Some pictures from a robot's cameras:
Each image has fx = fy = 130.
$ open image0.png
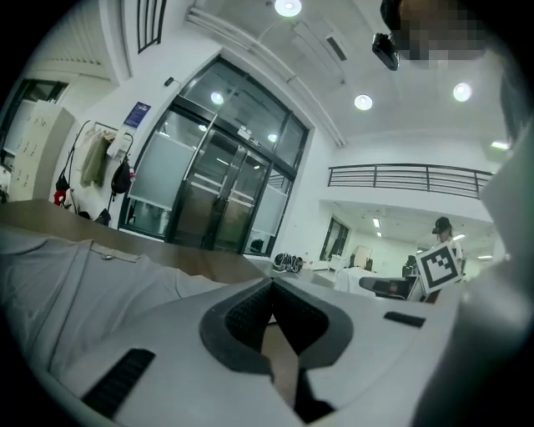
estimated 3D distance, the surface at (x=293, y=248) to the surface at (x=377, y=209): 9.3 feet
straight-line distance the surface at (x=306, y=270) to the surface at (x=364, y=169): 12.0 feet
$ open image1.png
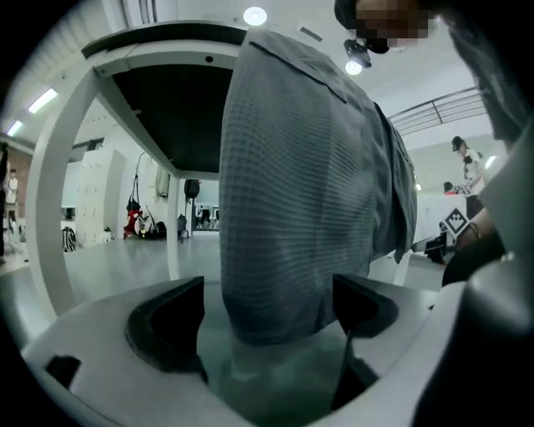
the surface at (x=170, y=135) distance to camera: 1.1 feet
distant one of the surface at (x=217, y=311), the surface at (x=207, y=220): the surface at (x=207, y=220)
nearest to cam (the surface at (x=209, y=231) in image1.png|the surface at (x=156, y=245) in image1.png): the surface at (x=156, y=245) in image1.png
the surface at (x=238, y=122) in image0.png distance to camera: 8.1 feet
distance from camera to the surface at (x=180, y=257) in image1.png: 3.8 feet
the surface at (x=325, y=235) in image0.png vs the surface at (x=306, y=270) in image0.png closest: the surface at (x=306, y=270) in image0.png
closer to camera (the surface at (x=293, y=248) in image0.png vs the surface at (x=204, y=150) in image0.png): the surface at (x=204, y=150) in image0.png
